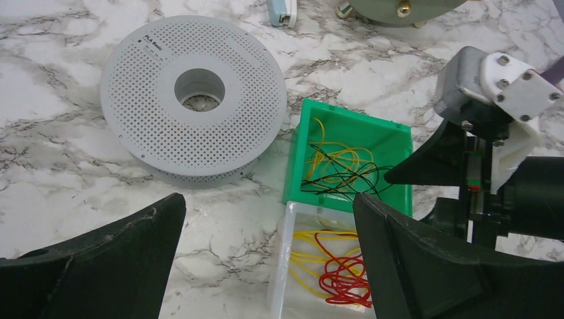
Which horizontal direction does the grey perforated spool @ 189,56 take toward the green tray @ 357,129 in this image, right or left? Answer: right
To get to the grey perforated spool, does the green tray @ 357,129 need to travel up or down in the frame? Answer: up
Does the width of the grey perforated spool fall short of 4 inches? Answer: no
